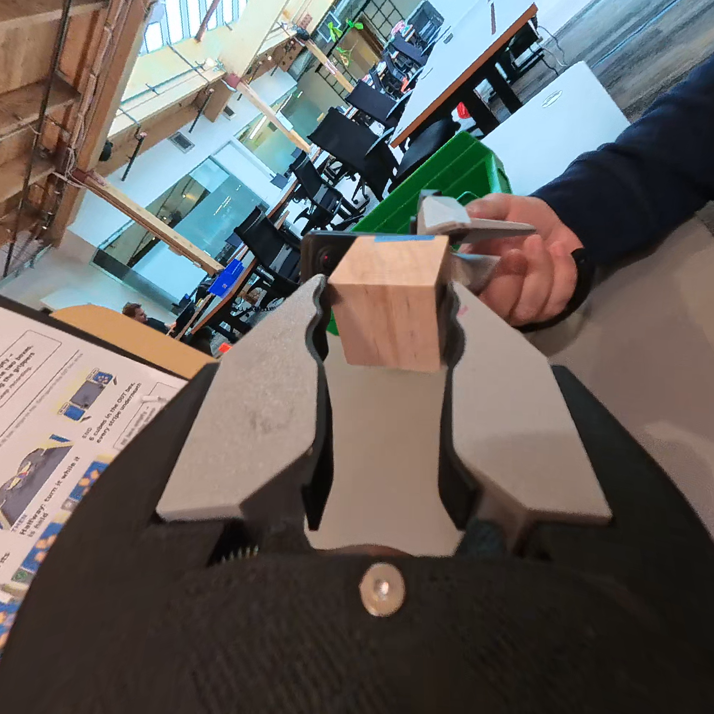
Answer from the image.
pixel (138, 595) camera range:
0.059 m.
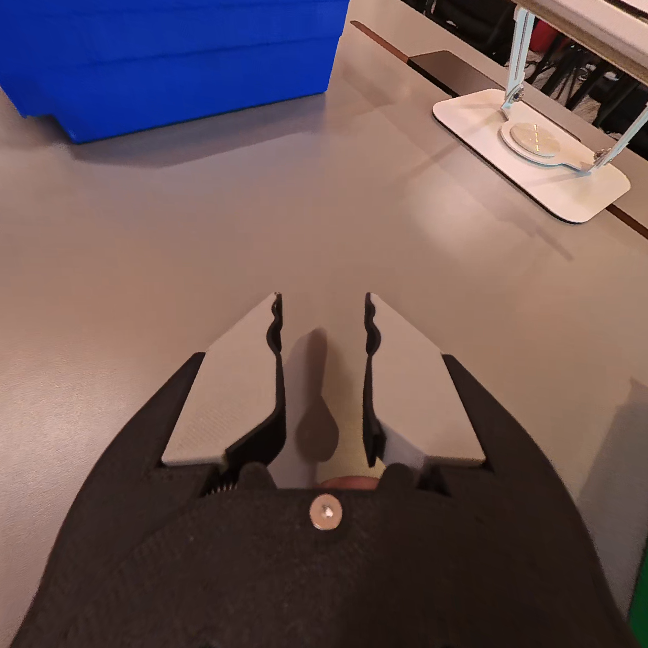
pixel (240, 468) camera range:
0.066 m.
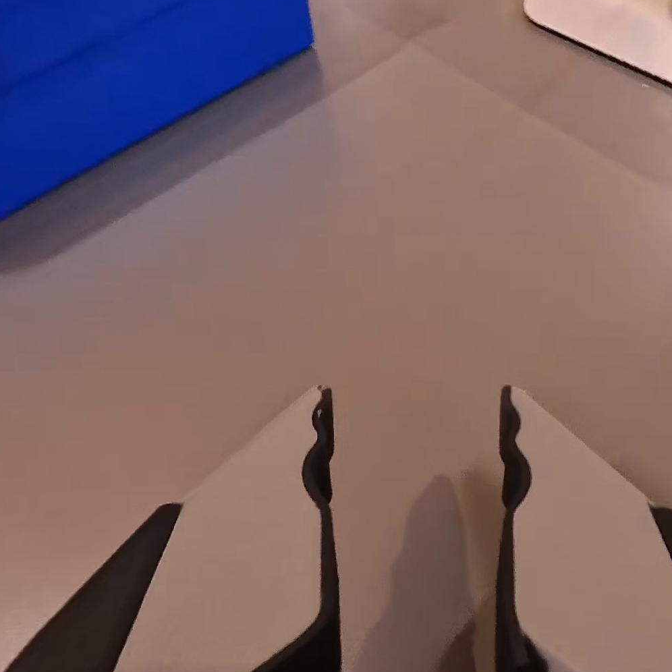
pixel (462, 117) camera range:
0.322 m.
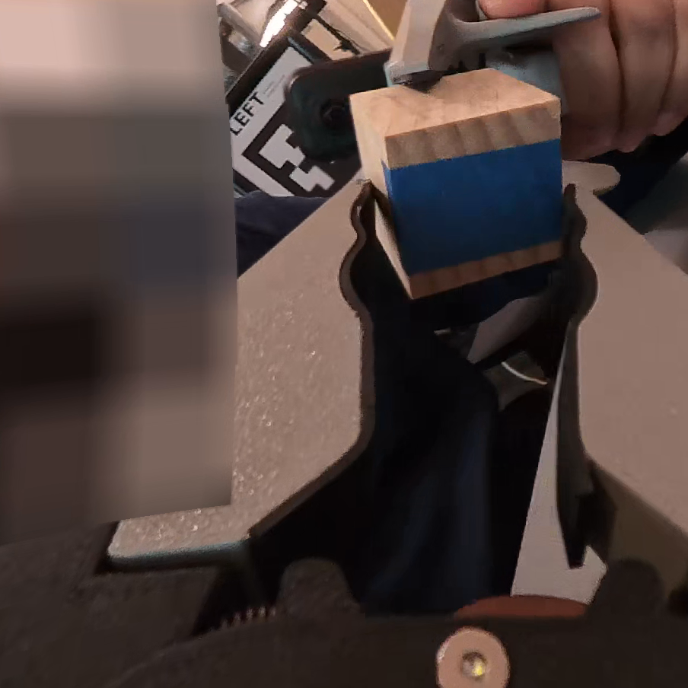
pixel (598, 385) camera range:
0.078 m.
